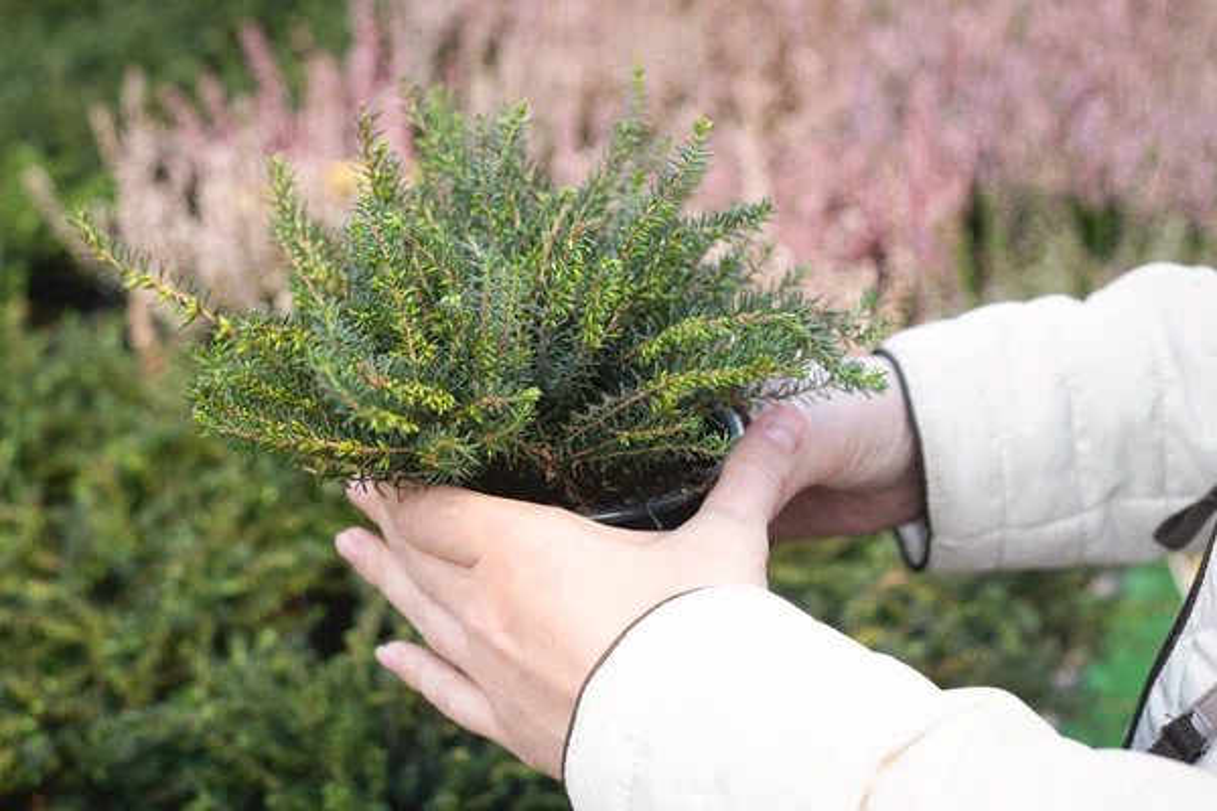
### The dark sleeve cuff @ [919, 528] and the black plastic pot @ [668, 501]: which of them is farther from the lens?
The dark sleeve cuff.

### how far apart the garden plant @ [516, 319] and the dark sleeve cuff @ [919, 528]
Roughly 23.8 centimetres.

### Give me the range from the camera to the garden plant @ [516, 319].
Roughly 50.2 centimetres.

